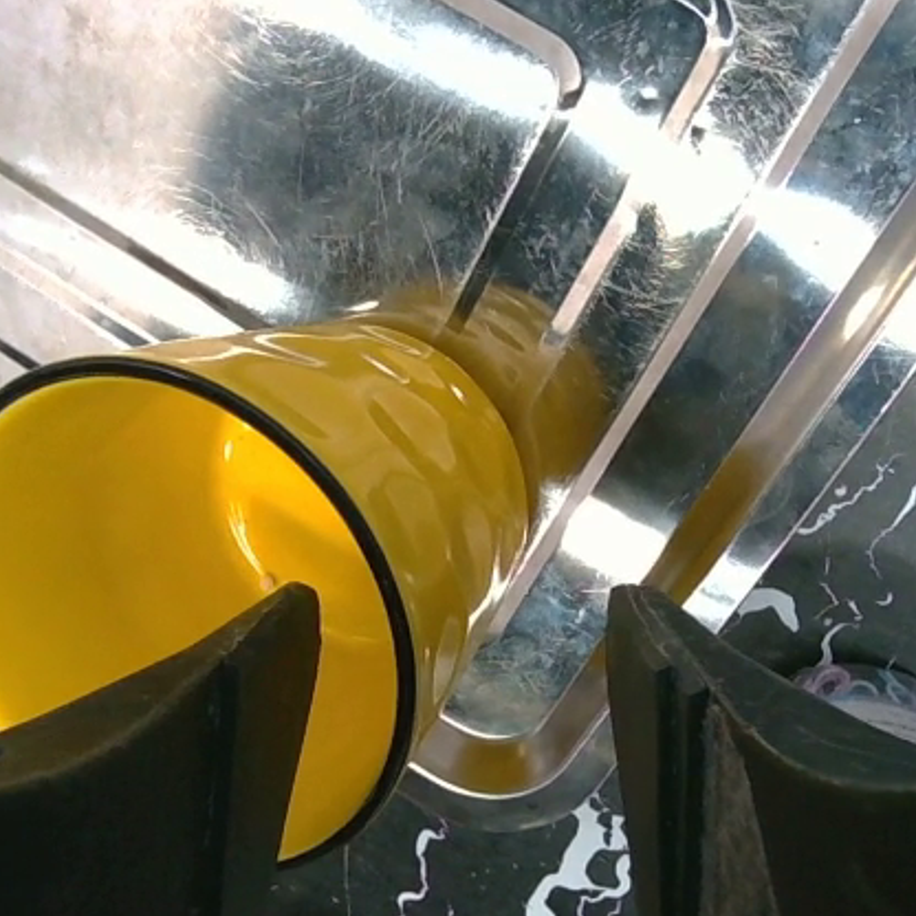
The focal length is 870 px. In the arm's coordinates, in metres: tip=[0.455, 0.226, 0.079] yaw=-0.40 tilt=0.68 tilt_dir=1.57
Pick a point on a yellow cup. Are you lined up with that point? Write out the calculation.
Yellow cup: pixel (126, 498)
Spot straight below the gripper: (461, 598)
Error right in the picture ≈ -0.074 m
Error up in the picture ≈ 0.009 m
Picture right, in the arm's axes = (cos(yaw), sin(yaw)) = (cos(-0.40), sin(-0.40)) = (0.921, -0.389)
Picture up, in the arm's axes = (-sin(yaw), cos(yaw)) = (0.389, 0.921)
Move = error right × picture right + error up × picture up = -0.074 × (0.921, -0.389) + 0.009 × (0.389, 0.921) = (-0.065, 0.037) m
Target = tip + move = (0.455, 0.226) + (-0.065, 0.037) = (0.390, 0.263) m
Length of the move = √((-0.065)² + 0.037²) = 0.075 m
Lined up (within 0.02 m)? 0.075 ≥ 0.02, so no
